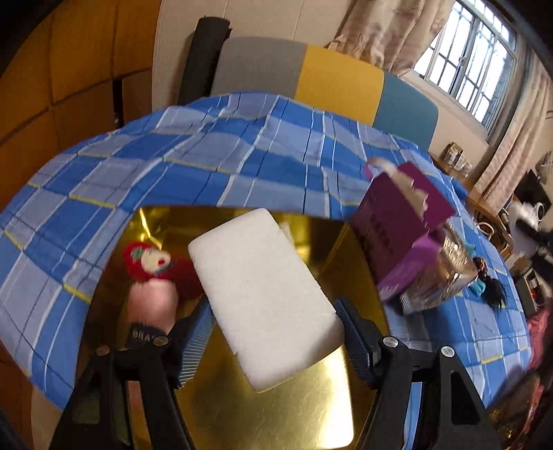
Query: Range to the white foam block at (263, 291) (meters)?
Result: 0.107 m
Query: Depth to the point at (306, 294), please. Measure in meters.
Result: 0.106 m
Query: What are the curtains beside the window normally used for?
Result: Blocking light and providing privacy
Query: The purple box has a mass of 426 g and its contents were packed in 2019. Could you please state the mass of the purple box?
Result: The mass of the purple box is 426 g.
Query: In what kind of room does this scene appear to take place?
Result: A bedroom
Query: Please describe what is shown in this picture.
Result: A black two-fingered gripper holds a smooth white object above a yellow tray containing red and pink items, with a purple box nearby on a blue checked cover.
